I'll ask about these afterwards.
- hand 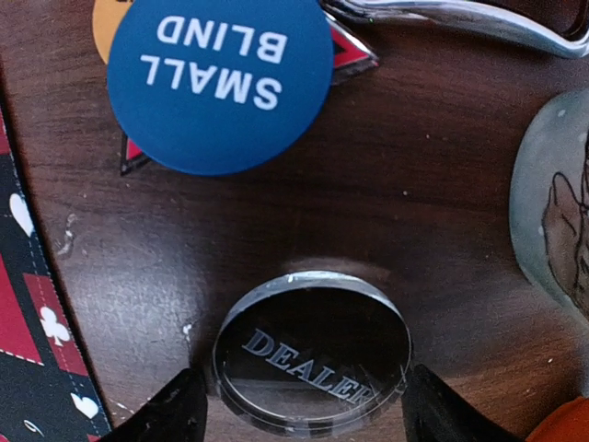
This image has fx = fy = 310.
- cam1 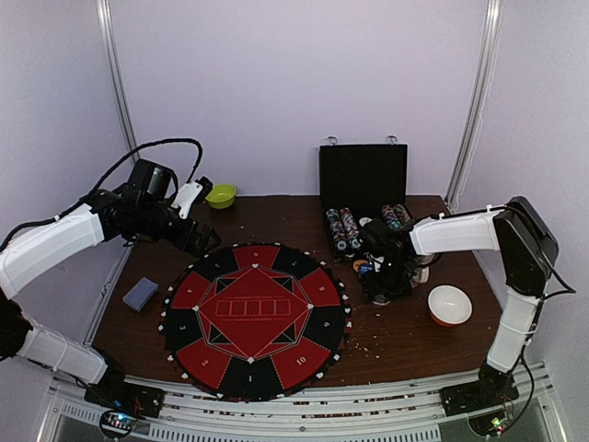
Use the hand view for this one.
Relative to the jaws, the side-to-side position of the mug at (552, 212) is 6 cm to the right.
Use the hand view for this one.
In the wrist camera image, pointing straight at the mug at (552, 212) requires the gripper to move up.
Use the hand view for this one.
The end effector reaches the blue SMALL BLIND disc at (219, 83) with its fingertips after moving 2 cm to the left, 9 cm up and 0 cm back.
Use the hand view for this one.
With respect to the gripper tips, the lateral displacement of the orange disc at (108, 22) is 5 cm to the left.
